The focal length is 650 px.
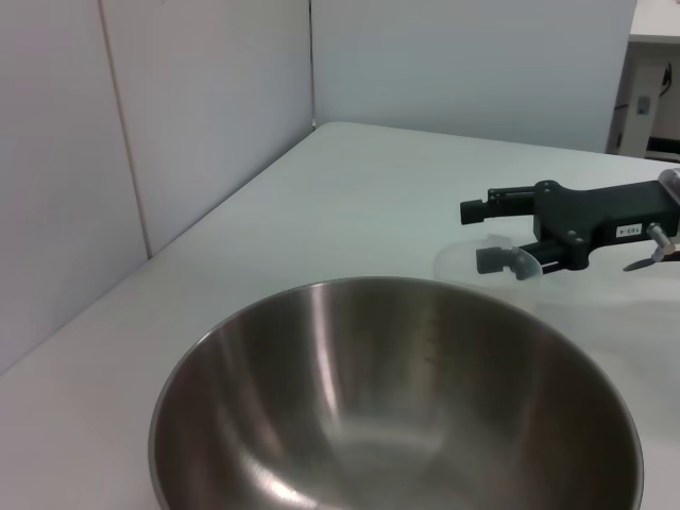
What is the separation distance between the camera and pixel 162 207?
1.960 feet

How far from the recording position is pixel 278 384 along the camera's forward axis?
39.9 centimetres

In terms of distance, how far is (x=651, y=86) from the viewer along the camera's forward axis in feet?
5.120

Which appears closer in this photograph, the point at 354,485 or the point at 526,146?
the point at 354,485

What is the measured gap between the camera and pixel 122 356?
1.575 feet

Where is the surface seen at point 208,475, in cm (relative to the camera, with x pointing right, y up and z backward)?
(-6.5, -11.4, -34.0)

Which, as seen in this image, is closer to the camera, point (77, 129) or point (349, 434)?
point (349, 434)

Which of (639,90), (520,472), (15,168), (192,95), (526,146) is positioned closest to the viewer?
(520,472)

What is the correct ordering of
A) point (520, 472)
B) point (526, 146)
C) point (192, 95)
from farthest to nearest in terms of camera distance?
point (526, 146) → point (192, 95) → point (520, 472)

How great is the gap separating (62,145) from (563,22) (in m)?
0.587

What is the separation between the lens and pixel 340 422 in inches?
16.13

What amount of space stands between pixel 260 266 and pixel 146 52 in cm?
20.3

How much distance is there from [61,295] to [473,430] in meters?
0.322

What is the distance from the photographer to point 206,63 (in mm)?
624

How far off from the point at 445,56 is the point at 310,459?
0.593 m

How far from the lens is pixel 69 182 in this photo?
1.593 ft

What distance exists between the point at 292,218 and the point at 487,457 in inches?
13.57

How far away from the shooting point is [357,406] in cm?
41.8

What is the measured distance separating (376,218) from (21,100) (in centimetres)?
33.9

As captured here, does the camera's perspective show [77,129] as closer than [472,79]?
Yes

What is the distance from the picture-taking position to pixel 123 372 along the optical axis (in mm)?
465

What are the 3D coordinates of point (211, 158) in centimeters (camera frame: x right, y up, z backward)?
(-12.4, 10.2, -66.4)

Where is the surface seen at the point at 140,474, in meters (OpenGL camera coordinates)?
(-0.115, -0.130, -0.390)
